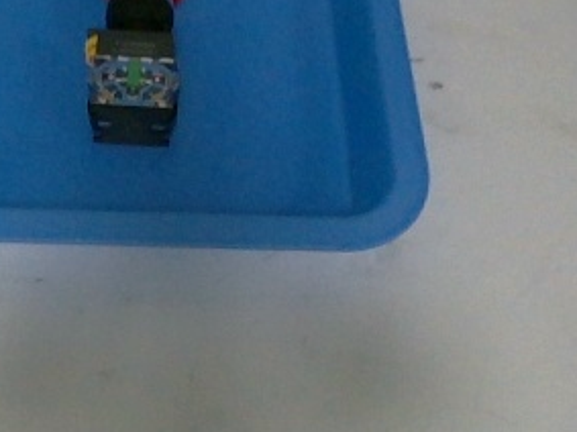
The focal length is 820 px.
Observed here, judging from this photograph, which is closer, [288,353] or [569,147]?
[288,353]

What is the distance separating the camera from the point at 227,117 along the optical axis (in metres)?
0.349

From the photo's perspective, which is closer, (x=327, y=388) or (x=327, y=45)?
(x=327, y=388)

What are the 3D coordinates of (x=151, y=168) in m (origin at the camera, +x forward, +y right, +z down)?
(0.332, -0.057, -0.020)

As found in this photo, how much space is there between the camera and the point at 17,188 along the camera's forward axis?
31.9 centimetres

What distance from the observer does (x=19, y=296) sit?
0.962ft

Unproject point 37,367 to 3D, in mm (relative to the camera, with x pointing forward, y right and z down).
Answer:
(281, -88, 54)

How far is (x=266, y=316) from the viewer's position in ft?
1.007

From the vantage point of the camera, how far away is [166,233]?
11.50 inches

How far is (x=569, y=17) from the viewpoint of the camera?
413 millimetres

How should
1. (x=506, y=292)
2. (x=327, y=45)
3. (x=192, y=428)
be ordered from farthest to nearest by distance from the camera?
(x=327, y=45)
(x=506, y=292)
(x=192, y=428)

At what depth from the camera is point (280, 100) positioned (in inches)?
14.10

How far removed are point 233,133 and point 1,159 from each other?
0.098 metres

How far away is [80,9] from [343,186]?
0.479 ft

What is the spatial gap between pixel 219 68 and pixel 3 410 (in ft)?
0.568

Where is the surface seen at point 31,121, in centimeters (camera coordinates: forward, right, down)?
(33.3, -10.9, -4.0)

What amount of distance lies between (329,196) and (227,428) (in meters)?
0.106

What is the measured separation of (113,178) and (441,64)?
0.528 feet

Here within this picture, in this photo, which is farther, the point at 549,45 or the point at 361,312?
the point at 549,45

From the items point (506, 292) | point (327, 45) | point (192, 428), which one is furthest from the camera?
point (327, 45)

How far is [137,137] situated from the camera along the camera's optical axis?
12.96 inches

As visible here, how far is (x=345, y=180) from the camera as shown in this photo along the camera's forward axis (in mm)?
345

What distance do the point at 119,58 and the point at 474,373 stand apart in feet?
0.593
